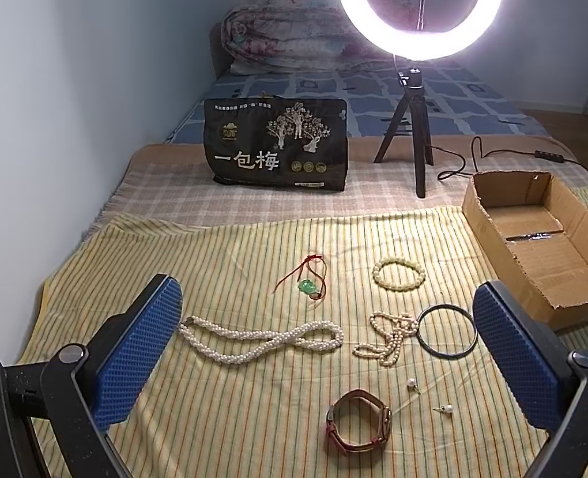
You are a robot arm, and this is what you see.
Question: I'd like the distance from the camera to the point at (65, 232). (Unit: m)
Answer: The point at (65, 232) sits about 0.451 m away.

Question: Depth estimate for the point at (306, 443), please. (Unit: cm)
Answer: The depth is 27.8 cm.

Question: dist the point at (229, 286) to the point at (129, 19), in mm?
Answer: Approximately 566 mm.

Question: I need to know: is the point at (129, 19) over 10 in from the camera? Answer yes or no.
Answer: Yes

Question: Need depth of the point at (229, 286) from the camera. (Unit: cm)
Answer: Maybe 42.1 cm.

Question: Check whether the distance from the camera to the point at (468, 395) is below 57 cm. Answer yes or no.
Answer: Yes

